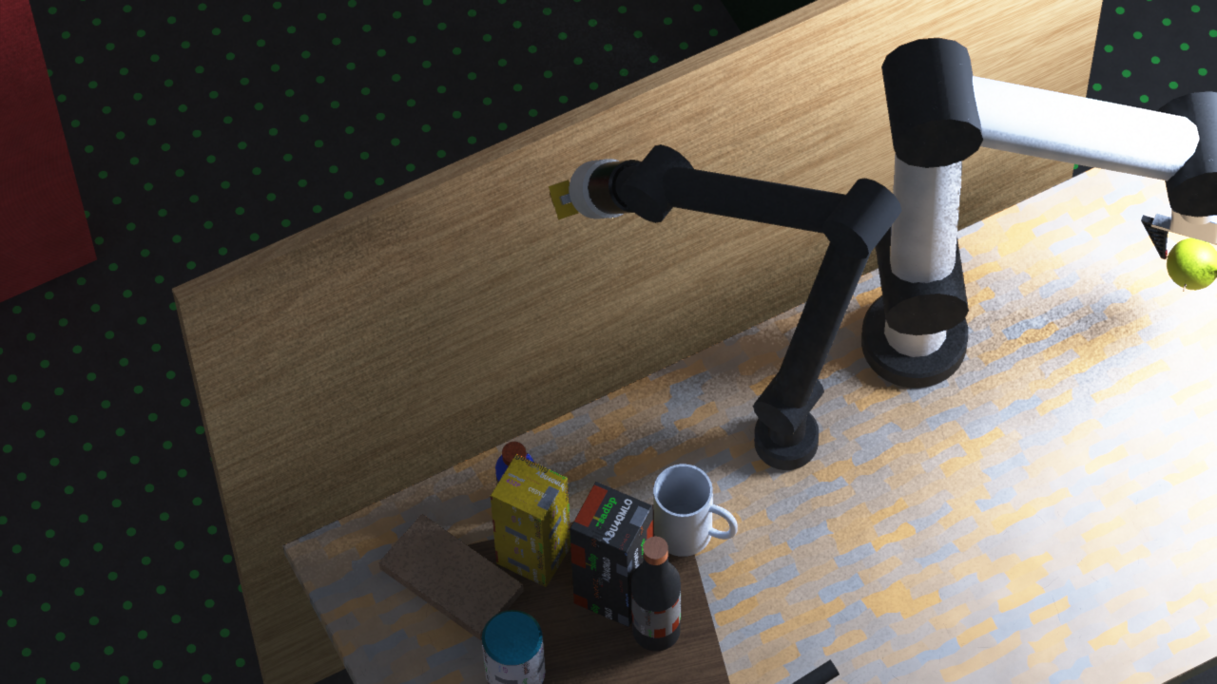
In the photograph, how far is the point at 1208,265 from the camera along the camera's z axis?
4777 millimetres

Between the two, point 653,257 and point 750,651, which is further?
point 653,257

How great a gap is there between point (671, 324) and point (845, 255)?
101.7 centimetres

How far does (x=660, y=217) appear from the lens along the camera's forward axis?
4408 mm

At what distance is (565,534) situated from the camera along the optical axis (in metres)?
4.722

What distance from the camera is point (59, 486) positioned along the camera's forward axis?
585.5 cm

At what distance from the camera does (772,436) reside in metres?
4.798

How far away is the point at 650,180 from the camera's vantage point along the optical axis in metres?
4.392

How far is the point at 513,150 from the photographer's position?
4.714 meters

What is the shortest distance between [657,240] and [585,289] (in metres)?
0.117

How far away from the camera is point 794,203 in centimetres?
429.2

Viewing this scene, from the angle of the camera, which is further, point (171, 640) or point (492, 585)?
point (171, 640)

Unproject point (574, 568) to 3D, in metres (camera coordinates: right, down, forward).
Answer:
(-0.041, 0.278, 4.645)

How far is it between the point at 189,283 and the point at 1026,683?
114.2 centimetres

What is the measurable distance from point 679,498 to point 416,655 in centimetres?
38.8

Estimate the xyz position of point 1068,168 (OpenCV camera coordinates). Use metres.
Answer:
(0.670, -0.253, 5.514)

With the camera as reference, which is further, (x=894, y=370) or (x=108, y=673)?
(x=108, y=673)
